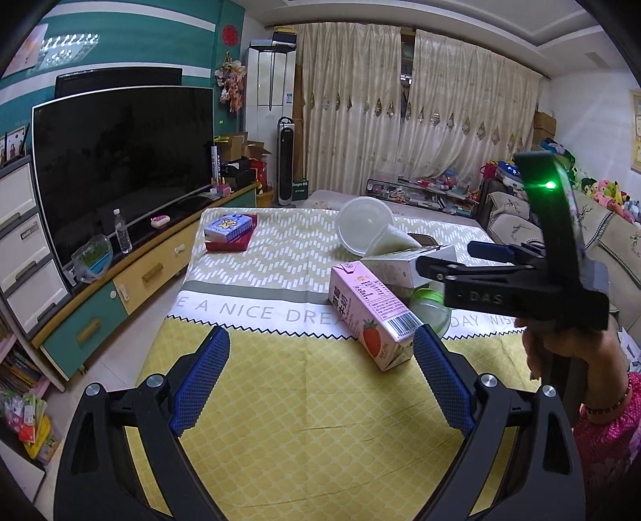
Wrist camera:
**Question:** i need the depth for the surface at (322, 169)
Report lengths in m.
**Answer:** 2.85 m

**Question:** What's the difference between how far the surface at (152, 166) is and how far the surface at (392, 264) is from the camera (m)?
**Answer:** 0.98 m

**Question:** Check the photo: how much farther is the surface at (383, 175) than the surface at (289, 280) (m)?
**Answer:** 2.41 m

**Question:** Please give distance of the surface at (322, 169) from the surface at (289, 280). Report lengths in m.
**Answer:** 2.78 m

**Question:** Between the surface at (330, 373) and the surface at (462, 118), which is nearer the lens?
**Answer:** The surface at (330, 373)

